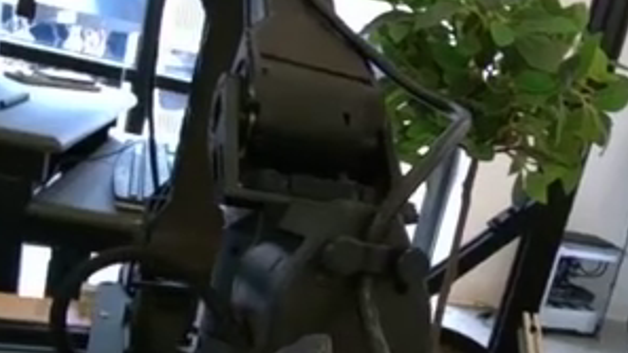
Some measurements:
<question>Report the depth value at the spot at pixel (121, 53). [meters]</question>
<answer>3.107</answer>
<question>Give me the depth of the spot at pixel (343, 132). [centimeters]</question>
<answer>32.0</answer>
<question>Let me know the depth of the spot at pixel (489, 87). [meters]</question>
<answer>0.511</answer>
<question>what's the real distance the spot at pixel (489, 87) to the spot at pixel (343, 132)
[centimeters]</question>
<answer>22.9</answer>
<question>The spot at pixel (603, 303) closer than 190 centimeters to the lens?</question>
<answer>nope</answer>
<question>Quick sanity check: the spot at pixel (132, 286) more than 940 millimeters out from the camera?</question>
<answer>nope</answer>
